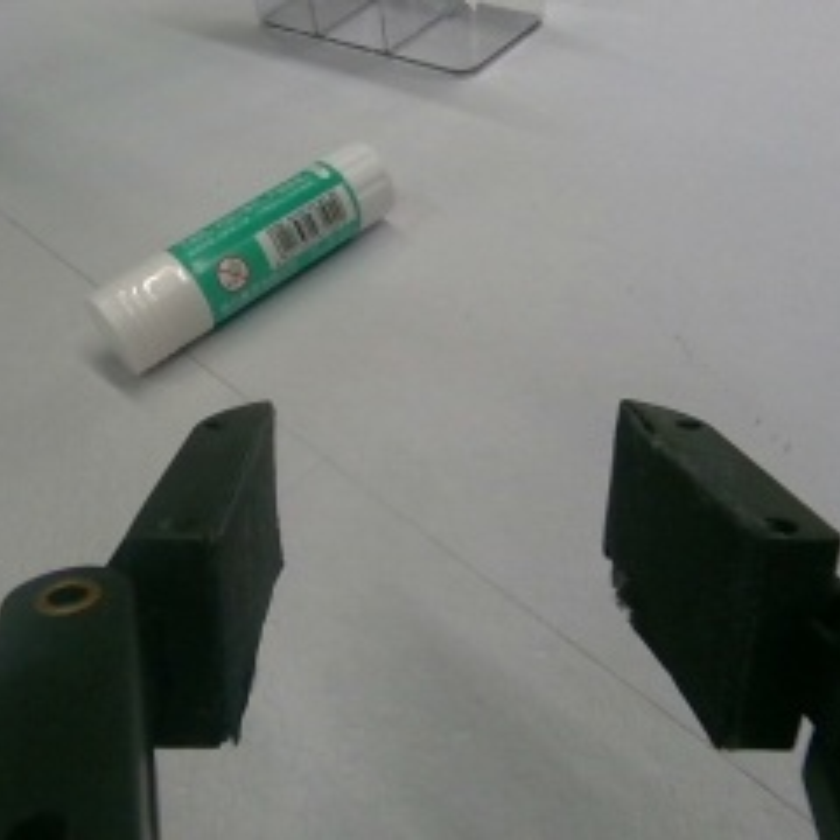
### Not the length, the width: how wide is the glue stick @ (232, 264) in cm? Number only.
2.3

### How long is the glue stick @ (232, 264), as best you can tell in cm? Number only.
9.5

